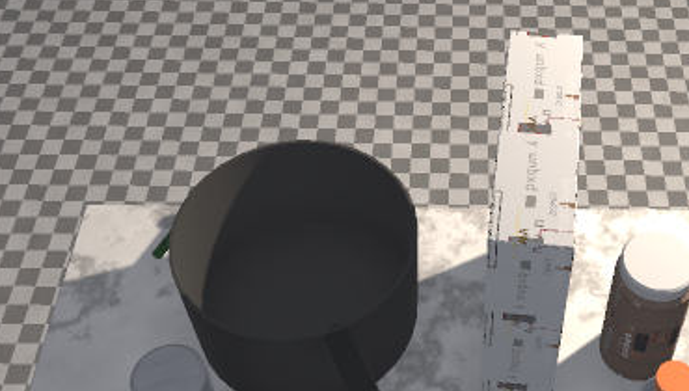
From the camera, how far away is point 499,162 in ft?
2.217

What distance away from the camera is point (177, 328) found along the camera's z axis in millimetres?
947

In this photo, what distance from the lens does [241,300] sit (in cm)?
95.5

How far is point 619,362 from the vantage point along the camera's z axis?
0.857 metres

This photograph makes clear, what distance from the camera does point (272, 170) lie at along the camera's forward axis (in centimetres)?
94.1

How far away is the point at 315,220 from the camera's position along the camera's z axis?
1.001 metres

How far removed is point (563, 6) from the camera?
7.135 feet
